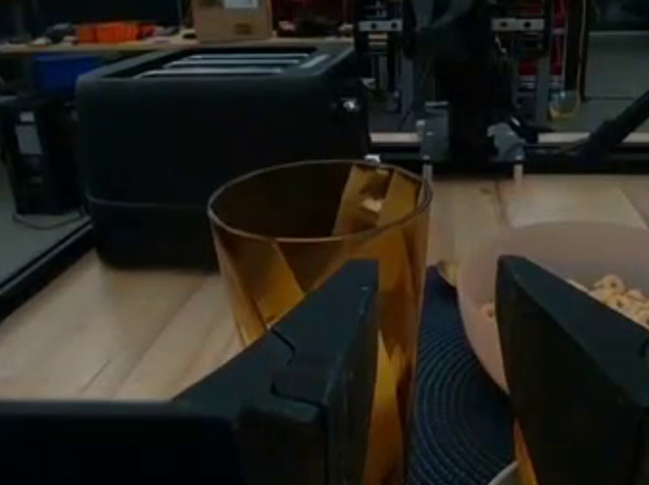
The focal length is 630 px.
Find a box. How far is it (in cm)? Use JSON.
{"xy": [230, 8], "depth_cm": 274.4}
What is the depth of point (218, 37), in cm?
277.8
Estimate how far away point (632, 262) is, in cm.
42.8
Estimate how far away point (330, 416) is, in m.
0.061
